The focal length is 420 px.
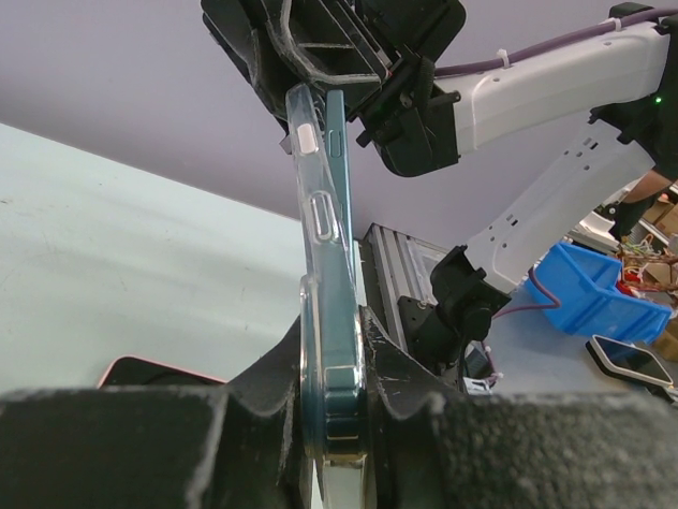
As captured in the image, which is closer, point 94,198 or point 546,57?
point 546,57

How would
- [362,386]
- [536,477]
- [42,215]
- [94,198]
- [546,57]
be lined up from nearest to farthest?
[536,477]
[362,386]
[546,57]
[42,215]
[94,198]

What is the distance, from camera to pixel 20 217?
472 mm

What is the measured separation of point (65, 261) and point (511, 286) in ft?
1.59

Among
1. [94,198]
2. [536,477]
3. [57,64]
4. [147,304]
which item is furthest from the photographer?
[57,64]

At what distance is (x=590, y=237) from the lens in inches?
50.29

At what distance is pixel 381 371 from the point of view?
87mm

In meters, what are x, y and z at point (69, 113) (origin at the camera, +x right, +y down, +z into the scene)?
(-0.419, -0.219, 0.650)

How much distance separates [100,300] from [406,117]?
1.139ft

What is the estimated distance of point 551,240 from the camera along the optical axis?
43.7 cm

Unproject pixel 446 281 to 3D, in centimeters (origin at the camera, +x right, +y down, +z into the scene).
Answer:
(12.9, 3.3, 50.1)

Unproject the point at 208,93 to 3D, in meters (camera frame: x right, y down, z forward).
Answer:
(-0.201, -0.248, 0.649)

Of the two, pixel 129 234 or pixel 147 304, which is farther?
pixel 129 234

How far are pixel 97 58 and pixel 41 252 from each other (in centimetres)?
33.3

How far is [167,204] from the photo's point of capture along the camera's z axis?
60.3cm

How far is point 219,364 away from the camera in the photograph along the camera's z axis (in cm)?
42.2

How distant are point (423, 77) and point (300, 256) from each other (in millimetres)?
374

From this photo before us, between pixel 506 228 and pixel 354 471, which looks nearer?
pixel 354 471

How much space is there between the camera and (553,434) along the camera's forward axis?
0.03 metres

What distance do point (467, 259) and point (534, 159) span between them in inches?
14.30

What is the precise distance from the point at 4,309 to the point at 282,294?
28.5 centimetres

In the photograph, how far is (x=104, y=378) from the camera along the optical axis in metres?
0.35

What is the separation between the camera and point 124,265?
1.563 ft
